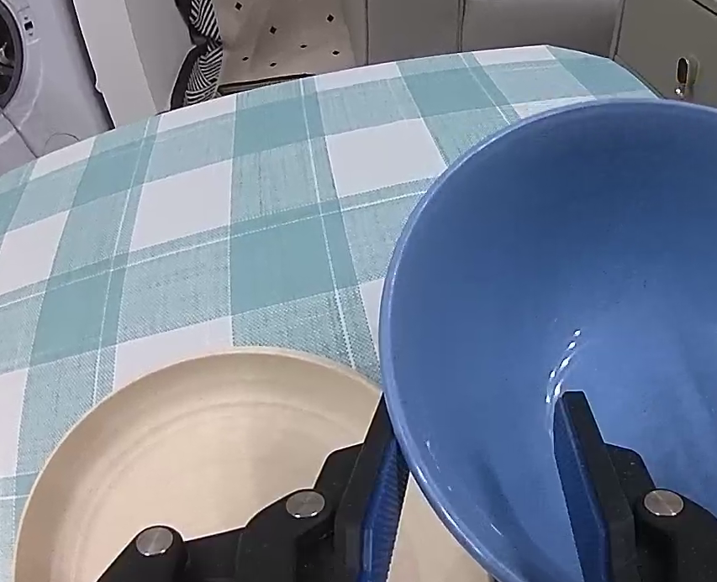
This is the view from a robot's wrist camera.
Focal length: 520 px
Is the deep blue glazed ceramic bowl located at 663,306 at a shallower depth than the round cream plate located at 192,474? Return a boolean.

True

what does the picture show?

A gripper holding a blue bowl by the rim, next to a cream plate on a checked tablecloth.

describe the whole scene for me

A black gripper is holding a shiny blue bowl by its rim, with one finger inside the bowl and the other outside. A cream plate sits on a table covered with a teal and white checked cloth. Behind the table there are pale cabinet-like fronts and part of a white appliance with a round door.

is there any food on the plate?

No, there's no food visible on the plate.

